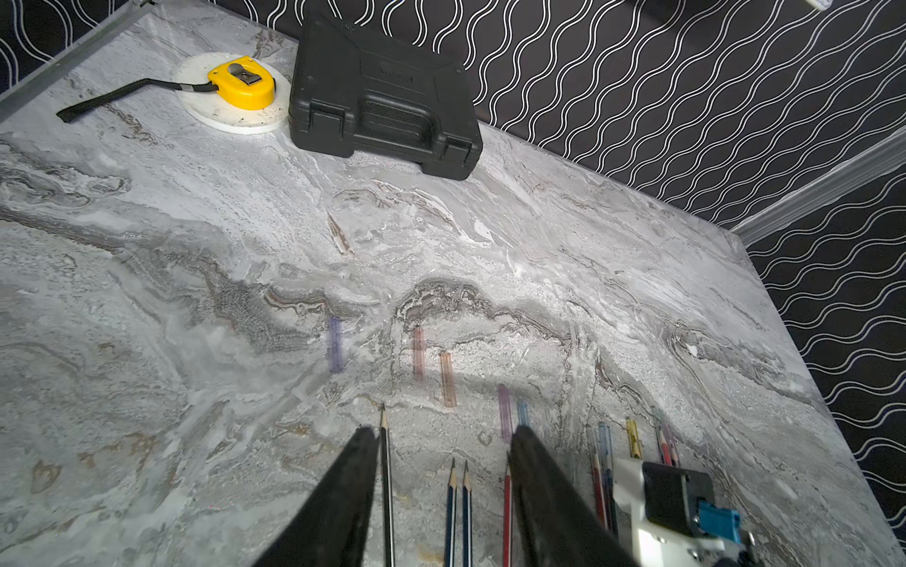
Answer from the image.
Q1. What is the distance between the camera and the black pencil near 385,426 (centimeters)?
A1. 26.0 centimetres.

Q2. By how much, and which way, is the black pencil near 385,426 off to the side of the gripper (centimeters)?
A2. 5.0 centimetres left.

